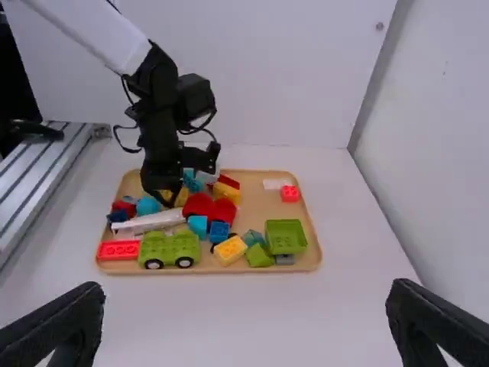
Looking across the image horizontally, which side of the gripper fingers is the light yellow block at [230, 250] on?
Left

Is the gripper to the right or left of the green box at [286, 237] in the image?
Left

